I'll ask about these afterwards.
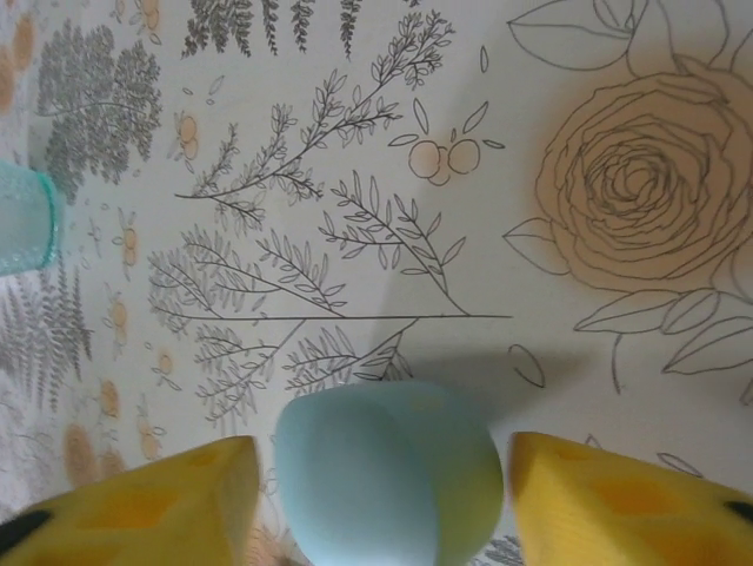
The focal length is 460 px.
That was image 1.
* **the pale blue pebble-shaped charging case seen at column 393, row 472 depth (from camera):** 87 millimetres.
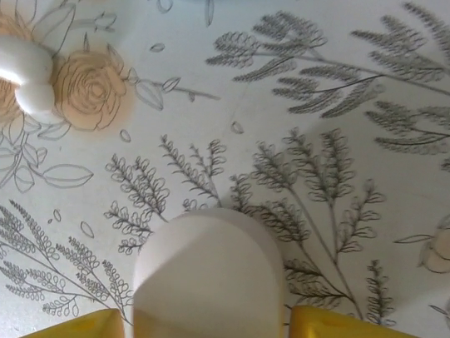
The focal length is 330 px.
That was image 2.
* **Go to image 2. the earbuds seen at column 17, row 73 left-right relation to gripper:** Left.
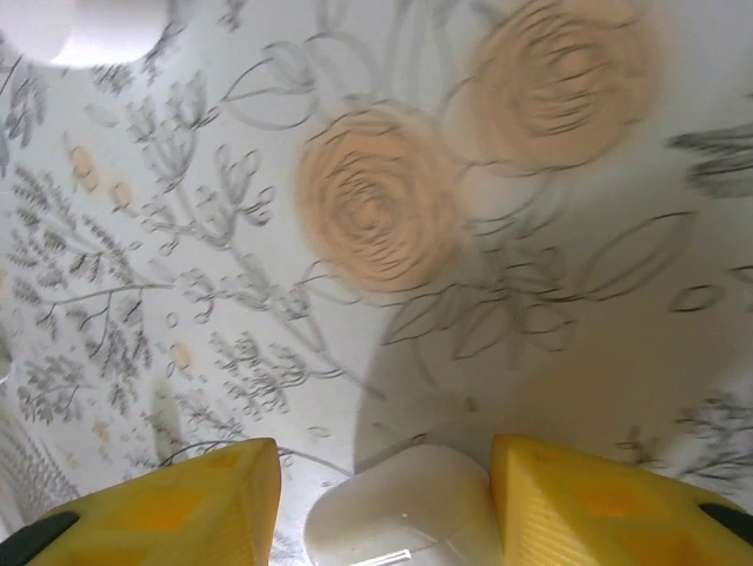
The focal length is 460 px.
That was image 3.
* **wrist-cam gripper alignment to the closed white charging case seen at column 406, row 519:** Right: 4 millimetres and down: 10 millimetres.
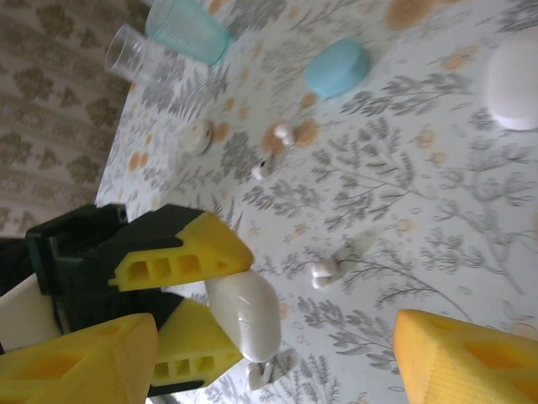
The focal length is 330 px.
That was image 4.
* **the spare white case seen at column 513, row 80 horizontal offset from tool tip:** Right: 144 millimetres.
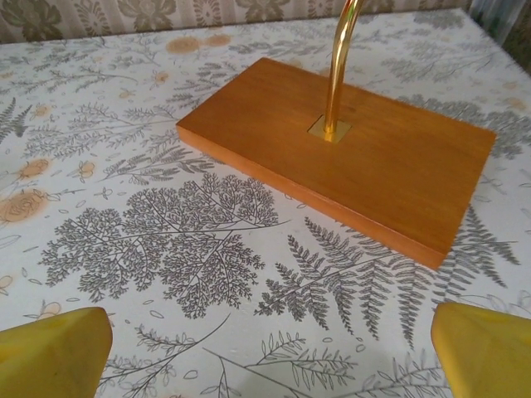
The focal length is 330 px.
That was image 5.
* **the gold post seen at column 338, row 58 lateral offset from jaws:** Right: 44 millimetres.
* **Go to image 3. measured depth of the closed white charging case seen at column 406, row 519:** 91 millimetres.
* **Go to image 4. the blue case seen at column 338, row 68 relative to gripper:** Right: 60 millimetres, up: 56 millimetres and forward: 243 millimetres.
